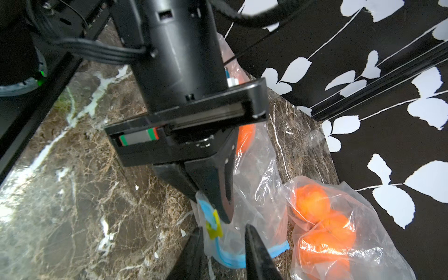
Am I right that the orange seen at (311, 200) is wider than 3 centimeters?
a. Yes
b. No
a
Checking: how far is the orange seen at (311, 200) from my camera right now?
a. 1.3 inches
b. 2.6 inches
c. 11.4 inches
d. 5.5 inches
c
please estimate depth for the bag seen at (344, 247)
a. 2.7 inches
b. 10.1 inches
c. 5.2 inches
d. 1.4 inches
b
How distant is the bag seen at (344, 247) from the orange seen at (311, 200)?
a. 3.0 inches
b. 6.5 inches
a
